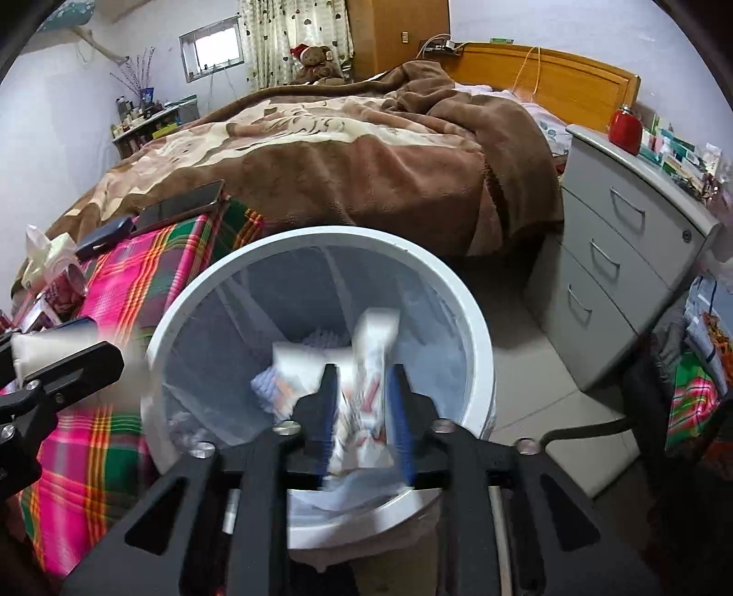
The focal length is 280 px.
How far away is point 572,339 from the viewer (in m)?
0.597

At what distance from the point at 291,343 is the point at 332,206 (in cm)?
31.0

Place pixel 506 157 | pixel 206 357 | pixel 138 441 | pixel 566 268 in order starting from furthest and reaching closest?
pixel 566 268, pixel 506 157, pixel 206 357, pixel 138 441

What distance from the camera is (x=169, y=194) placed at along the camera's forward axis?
0.465 metres

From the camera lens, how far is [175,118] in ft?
5.153

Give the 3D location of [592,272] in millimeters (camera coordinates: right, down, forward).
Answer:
(542, -75, 487)

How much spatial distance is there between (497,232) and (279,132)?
679mm

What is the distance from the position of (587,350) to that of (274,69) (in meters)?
2.747

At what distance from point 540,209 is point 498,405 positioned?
0.482 m

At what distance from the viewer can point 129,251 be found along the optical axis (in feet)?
0.929

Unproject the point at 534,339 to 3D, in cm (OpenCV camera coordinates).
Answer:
(51.3, 10.1, 71.1)

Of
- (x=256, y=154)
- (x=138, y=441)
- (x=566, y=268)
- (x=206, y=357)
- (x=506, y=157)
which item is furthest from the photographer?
(x=566, y=268)

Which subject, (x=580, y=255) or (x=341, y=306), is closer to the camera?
(x=341, y=306)

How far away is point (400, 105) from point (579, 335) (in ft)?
2.967

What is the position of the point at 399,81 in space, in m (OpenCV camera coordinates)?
(0.203, -1.125, 1.091)

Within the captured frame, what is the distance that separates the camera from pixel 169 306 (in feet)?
0.697

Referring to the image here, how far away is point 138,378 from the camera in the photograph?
161mm

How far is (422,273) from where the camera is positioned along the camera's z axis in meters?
0.210

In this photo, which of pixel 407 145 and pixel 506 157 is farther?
pixel 407 145

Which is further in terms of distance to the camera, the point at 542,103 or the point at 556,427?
the point at 542,103

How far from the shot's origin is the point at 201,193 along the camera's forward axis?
336mm

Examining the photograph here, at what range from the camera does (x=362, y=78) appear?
1.676 meters

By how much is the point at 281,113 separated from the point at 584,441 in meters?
1.505
